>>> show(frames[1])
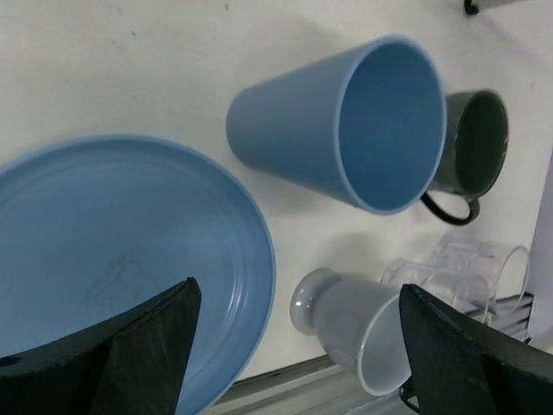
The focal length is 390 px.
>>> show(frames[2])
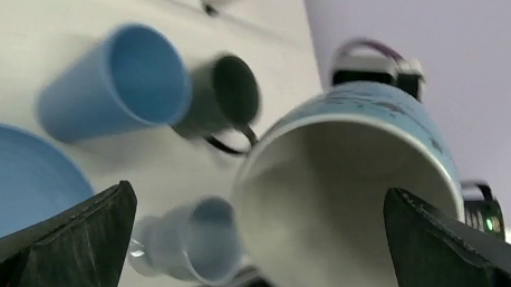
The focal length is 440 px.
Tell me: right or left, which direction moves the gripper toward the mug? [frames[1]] right
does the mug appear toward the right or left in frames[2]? left
